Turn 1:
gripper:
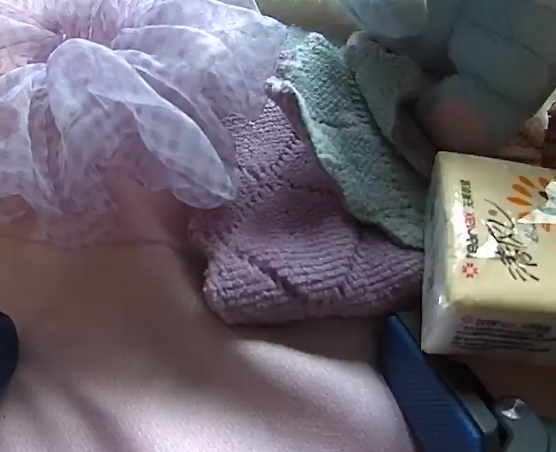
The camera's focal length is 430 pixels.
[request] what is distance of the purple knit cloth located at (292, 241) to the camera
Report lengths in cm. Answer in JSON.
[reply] {"value_cm": 10.6}
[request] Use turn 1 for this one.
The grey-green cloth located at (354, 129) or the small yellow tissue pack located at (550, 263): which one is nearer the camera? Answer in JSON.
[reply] {"value": "small yellow tissue pack"}
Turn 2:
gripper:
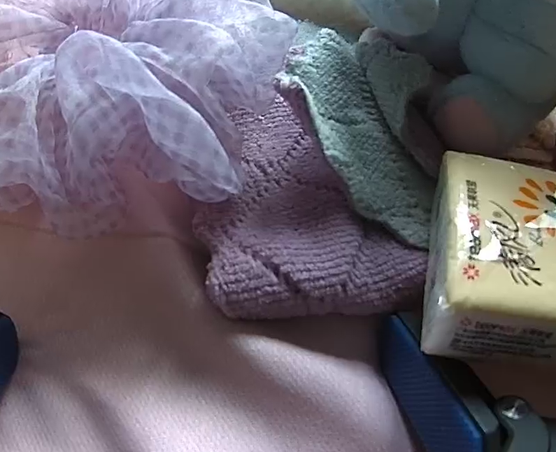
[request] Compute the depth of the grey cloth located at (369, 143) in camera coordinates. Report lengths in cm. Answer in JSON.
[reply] {"value_cm": 12.4}
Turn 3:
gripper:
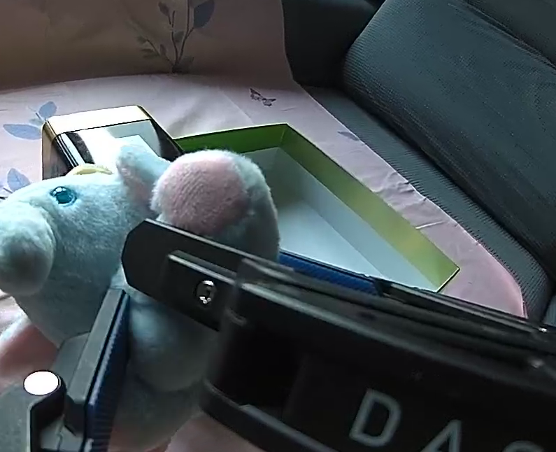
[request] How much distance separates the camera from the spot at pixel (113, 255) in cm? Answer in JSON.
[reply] {"value_cm": 11.5}
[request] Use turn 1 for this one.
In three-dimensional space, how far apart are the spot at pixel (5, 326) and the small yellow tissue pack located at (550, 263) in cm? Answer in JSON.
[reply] {"value_cm": 12.7}
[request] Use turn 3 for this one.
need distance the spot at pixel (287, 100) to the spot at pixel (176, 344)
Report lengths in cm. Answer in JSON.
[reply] {"value_cm": 73.0}
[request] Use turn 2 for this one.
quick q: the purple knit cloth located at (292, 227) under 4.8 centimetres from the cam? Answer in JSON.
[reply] {"value": false}
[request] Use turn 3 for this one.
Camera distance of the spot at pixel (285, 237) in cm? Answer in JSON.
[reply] {"value_cm": 46.6}
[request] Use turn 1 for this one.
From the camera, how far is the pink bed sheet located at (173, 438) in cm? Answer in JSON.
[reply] {"value_cm": 8.7}
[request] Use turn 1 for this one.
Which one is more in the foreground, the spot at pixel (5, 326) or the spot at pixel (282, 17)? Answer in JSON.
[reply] {"value": "spot at pixel (5, 326)"}
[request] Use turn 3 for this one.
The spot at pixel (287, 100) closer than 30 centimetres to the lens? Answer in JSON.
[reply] {"value": false}
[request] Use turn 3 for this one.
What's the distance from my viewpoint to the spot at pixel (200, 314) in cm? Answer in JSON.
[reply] {"value_cm": 8.6}
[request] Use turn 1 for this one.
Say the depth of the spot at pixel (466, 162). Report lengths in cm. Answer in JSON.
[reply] {"value_cm": 10.5}
